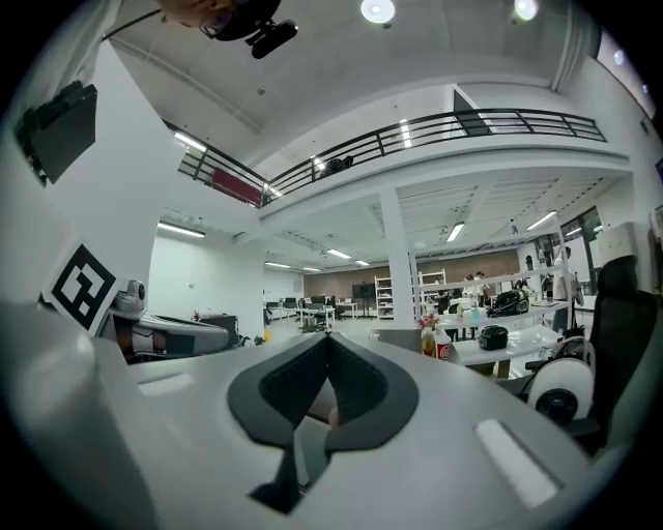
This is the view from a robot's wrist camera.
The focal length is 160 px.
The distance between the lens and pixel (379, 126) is 3.68 m.
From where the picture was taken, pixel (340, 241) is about 4.37 m away.
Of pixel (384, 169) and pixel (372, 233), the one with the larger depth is pixel (372, 233).
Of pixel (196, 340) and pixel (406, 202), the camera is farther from pixel (406, 202).
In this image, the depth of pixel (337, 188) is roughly 2.04 m.
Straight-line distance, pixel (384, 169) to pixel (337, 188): 0.68 m.
